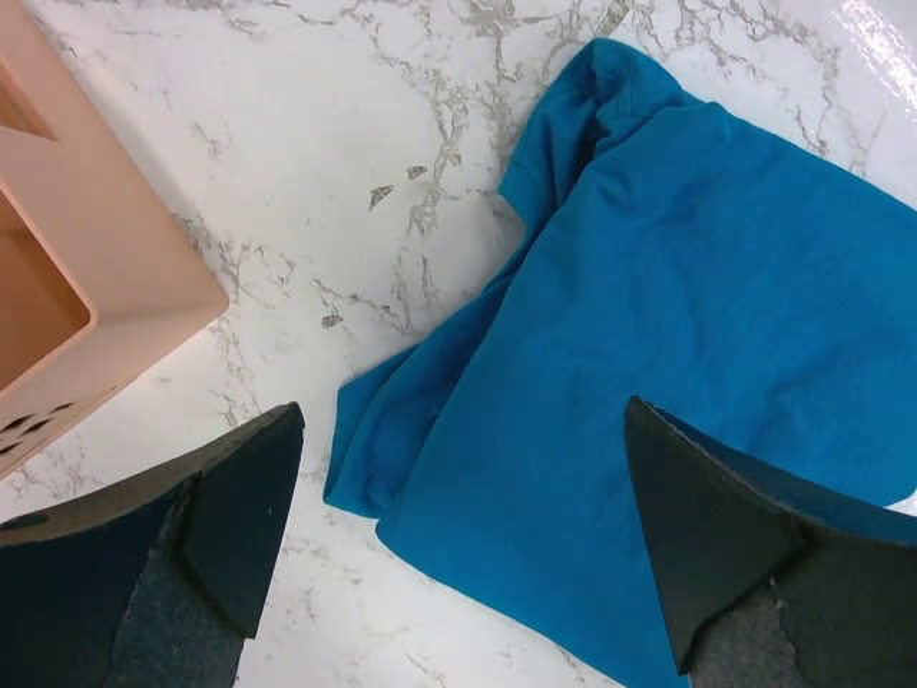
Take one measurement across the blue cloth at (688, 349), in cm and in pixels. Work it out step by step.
True size: about 21.8 cm
Edges: (507, 612), (819, 159)
Size in the image = sqrt((819 - 507)^2 + (612 - 159)^2) = 550 px
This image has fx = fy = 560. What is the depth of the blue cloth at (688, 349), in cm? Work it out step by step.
Depth = focal length * true size / size in the image = 560 * 21.8 / 550 = 22.2 cm
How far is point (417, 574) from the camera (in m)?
0.280
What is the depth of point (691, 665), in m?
0.106
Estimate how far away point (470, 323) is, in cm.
24.3
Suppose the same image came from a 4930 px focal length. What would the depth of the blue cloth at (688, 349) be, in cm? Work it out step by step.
Depth = focal length * true size / size in the image = 4930 * 21.8 / 550 = 195.4 cm
